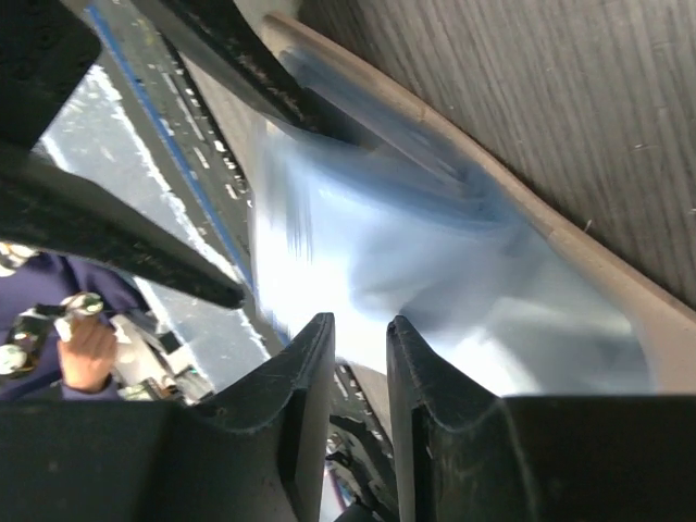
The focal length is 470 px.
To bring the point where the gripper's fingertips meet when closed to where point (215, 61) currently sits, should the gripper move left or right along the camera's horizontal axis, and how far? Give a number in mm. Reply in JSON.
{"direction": "left", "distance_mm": 34}

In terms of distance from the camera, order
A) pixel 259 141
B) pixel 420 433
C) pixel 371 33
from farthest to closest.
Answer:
1. pixel 259 141
2. pixel 371 33
3. pixel 420 433

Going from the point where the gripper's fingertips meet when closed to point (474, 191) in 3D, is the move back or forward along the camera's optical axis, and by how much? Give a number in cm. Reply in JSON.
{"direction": "back", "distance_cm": 3.6}

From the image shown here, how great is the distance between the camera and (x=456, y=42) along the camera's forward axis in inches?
3.99

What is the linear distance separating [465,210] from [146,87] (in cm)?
21.3

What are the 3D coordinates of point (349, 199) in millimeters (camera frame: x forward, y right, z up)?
(124, 1, 16)

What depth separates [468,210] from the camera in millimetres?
113

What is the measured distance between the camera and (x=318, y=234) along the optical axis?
13.6 cm

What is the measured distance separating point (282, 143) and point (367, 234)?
0.03 m

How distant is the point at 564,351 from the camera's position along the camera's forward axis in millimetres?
114

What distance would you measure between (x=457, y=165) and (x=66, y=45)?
0.360 ft

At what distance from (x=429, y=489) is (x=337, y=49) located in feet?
0.37

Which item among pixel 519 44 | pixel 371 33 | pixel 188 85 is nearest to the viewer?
pixel 519 44

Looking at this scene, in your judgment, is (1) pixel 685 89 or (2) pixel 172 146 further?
(2) pixel 172 146

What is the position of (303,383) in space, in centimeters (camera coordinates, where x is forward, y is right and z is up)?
(8.9, -0.8, -2.3)

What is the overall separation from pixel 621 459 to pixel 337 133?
4.44 inches

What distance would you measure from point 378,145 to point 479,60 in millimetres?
34

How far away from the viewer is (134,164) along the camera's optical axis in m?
0.35

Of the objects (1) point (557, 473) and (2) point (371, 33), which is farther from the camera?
(2) point (371, 33)

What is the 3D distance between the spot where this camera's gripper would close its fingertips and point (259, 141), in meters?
0.09

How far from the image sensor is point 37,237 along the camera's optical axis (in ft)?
0.32

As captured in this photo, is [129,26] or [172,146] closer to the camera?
[129,26]

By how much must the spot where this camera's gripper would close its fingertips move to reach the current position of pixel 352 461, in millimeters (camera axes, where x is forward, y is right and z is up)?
(179, 0, -121)

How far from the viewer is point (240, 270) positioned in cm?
29.7

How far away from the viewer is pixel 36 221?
0.10 metres

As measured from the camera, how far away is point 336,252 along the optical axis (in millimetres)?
138

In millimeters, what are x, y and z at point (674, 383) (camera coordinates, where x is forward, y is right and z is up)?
(100, 73, -27)
